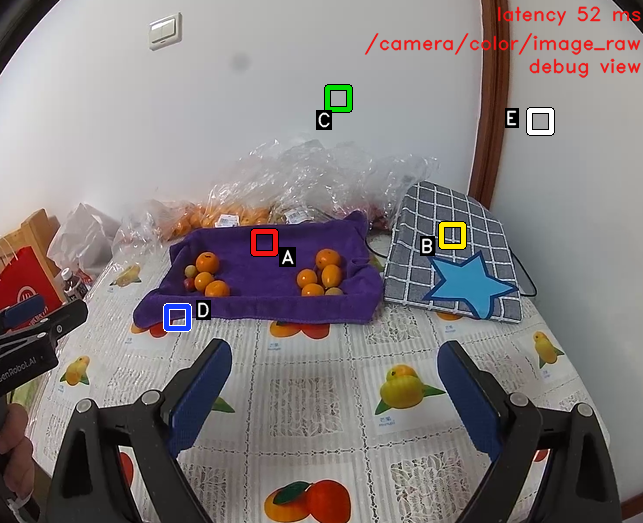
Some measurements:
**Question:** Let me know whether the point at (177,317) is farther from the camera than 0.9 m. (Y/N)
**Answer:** N.

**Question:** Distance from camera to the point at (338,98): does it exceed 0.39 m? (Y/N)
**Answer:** Y.

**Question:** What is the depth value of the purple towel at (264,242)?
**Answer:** Approx. 0.528 m.

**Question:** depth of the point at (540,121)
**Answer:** Approx. 0.370 m.

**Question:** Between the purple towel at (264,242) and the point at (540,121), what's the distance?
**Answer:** Approx. 0.658 m.

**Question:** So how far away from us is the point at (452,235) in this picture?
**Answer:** Approx. 0.469 m.

